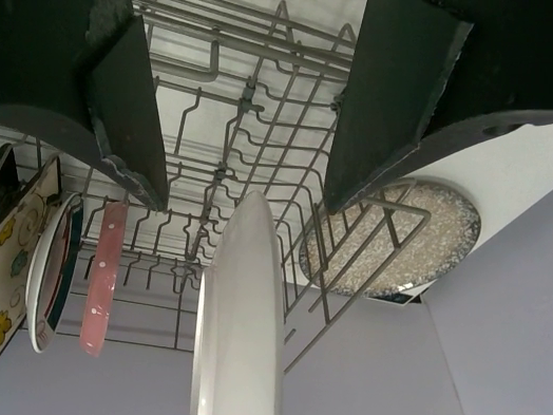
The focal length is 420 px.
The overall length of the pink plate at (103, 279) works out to 18 cm.
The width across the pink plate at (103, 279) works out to 3 cm.
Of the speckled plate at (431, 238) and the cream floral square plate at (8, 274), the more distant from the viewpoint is the speckled plate.
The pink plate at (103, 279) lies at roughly 42 cm from the camera.
